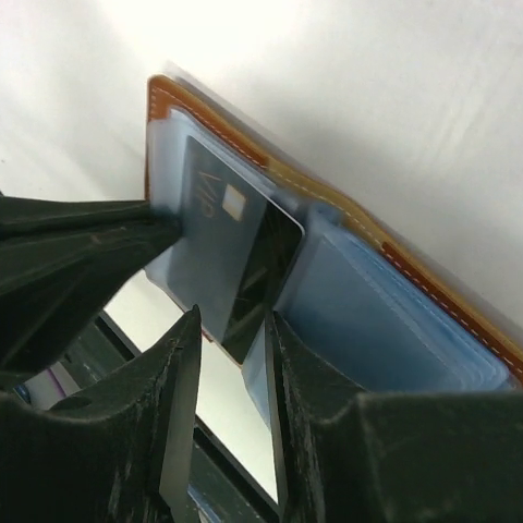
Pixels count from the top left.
**Question:** Output the position of the black credit card minus the position of the fingertips, along camera axes x right, y down, z forward, in centimeters.
**Answer:** (0.0, -2.3, 0.1)

